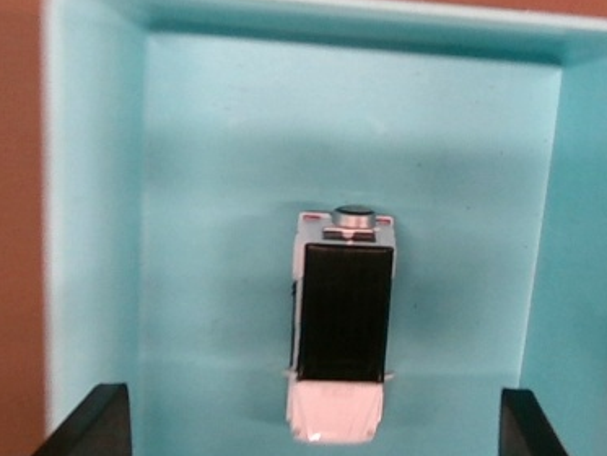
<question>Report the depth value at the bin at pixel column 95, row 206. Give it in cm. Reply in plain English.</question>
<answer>I'd say 28.0 cm.</answer>
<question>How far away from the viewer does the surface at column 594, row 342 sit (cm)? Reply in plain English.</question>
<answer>28.9 cm from the camera.</answer>
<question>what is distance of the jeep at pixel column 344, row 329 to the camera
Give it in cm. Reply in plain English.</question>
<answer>Its depth is about 30.6 cm.</answer>
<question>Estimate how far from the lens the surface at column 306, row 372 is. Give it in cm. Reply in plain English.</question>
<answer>Roughly 31.5 cm from the viewpoint.</answer>
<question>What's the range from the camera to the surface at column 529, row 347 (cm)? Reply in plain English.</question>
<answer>The surface at column 529, row 347 sits about 36.1 cm away.</answer>
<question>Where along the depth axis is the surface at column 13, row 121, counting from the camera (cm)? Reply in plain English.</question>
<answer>Looks like 33.4 cm.</answer>
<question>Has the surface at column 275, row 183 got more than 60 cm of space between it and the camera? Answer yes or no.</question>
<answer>No</answer>
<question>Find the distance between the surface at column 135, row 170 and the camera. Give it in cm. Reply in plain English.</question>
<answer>It's roughly 33.0 cm from the lens.</answer>
